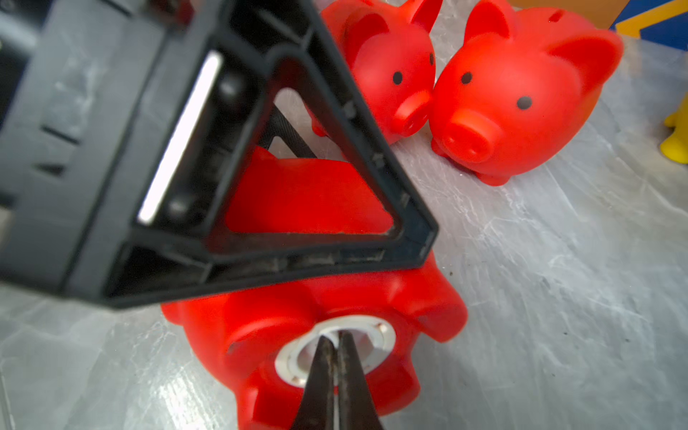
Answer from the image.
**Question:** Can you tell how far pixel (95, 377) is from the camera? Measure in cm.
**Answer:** It's 14.6 cm away.

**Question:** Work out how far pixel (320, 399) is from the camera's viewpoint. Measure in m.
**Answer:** 0.064 m.

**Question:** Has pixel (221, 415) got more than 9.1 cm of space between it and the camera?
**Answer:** Yes

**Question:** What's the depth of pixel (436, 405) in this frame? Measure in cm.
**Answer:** The depth is 13.4 cm.

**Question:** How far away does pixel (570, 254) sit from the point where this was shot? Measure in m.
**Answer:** Estimated at 0.176 m.

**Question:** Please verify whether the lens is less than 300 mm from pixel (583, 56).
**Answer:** Yes

